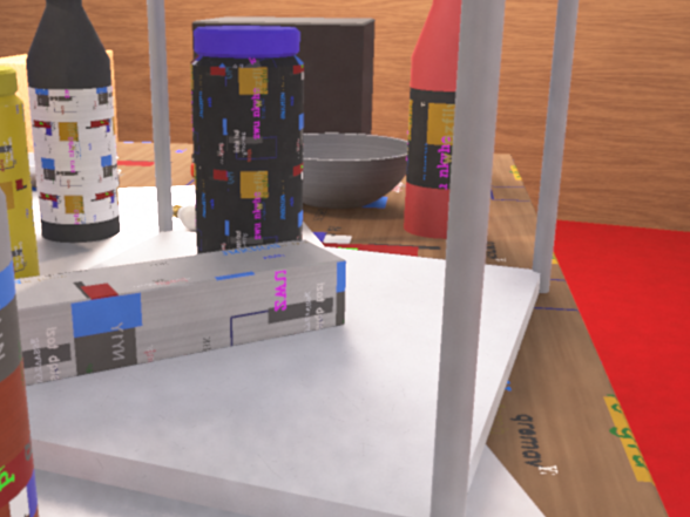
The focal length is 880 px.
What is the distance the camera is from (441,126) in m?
0.676

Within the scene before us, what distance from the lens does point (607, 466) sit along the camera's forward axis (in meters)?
0.368

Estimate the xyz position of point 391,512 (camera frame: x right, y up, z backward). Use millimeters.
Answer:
(16, -88, -302)

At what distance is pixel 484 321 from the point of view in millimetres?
483

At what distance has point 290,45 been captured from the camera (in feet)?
1.658

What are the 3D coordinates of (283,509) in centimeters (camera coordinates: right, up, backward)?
(-2.2, -9.1, -31.5)

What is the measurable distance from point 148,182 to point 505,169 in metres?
0.389

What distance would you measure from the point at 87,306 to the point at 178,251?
8.14 inches

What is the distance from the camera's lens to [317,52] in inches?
77.15

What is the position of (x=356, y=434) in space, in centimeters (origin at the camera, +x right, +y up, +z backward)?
(0.5, -7.2, -35.6)

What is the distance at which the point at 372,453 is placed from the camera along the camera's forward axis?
1.121ft

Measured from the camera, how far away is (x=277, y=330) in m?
0.451

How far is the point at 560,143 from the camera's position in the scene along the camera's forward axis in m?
0.546

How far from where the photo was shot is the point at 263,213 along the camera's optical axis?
0.518 meters

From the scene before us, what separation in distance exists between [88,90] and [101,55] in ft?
0.095
